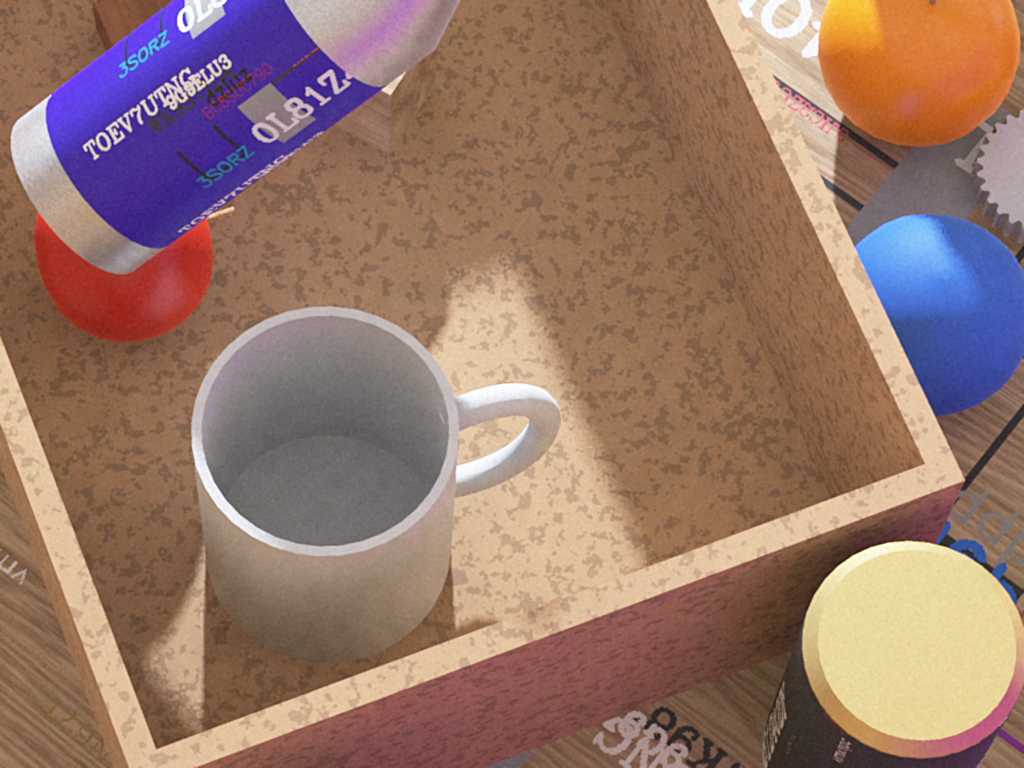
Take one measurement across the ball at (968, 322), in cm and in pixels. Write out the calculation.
True size ≈ 6.2 cm
Opposite edges: (917, 215), (1000, 388)
Apparent size = √((1000 - 917)² + (388 - 215)²) = 192 px
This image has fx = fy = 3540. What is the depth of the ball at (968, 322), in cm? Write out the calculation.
Depth = focal length · true size / apparent size = 3540 · 6.2 / 192 = 114.3 cm
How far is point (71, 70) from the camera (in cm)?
122.0
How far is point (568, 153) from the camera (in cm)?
121.6
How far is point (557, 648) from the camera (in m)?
1.044
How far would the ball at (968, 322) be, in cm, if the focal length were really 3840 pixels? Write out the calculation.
Depth = focal length · true size / apparent size = 3840 · 6.2 / 192 = 124.0 cm
